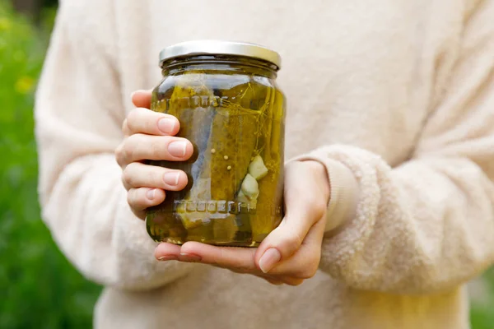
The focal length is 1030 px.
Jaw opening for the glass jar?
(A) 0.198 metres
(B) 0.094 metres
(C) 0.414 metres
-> (B)
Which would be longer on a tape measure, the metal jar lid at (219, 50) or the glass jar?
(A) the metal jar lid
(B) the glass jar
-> (B)
